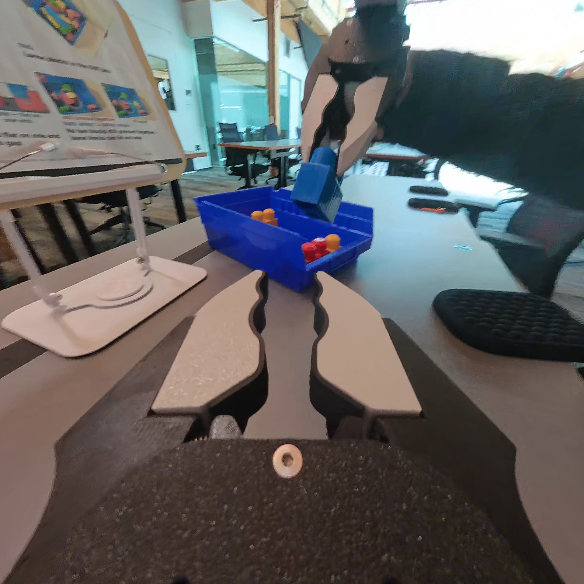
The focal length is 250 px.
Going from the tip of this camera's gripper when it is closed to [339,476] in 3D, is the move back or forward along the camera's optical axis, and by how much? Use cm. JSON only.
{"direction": "back", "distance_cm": 9.7}

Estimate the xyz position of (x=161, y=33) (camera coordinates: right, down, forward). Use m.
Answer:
(-2.355, -4.685, 4.438)

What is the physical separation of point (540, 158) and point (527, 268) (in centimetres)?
75.0

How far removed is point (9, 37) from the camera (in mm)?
233

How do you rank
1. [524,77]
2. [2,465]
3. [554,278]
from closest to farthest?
[2,465], [524,77], [554,278]

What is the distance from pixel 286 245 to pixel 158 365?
11.71 inches

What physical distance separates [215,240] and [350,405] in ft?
1.602

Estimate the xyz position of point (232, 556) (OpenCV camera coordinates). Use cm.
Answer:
(-0.9, 4.1, 3.8)

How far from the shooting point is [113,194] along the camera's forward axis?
6.620 ft

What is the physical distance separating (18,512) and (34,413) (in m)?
0.083

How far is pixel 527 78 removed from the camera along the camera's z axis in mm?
258

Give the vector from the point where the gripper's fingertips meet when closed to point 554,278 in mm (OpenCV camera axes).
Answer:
(857, -35, 657)

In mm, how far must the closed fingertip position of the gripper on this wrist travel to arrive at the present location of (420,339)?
245

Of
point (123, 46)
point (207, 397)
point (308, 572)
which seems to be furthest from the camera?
point (123, 46)

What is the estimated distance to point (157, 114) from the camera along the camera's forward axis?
357 mm

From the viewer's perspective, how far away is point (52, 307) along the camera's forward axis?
13.08 inches

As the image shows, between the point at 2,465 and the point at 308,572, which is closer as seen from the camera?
the point at 308,572

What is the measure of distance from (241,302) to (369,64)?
271 mm

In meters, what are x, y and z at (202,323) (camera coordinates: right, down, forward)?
(-0.033, 0.011, 0.090)

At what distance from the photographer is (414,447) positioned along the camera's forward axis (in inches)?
2.18

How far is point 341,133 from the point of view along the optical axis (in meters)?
0.293

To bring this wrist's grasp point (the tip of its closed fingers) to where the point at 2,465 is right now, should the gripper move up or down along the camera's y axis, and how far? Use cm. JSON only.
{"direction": "down", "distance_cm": 14.0}

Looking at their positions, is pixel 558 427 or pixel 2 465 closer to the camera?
pixel 2 465

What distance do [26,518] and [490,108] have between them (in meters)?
0.541

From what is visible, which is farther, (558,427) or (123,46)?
(123,46)

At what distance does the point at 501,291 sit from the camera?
14.79 inches

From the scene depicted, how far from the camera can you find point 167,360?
0.244 feet
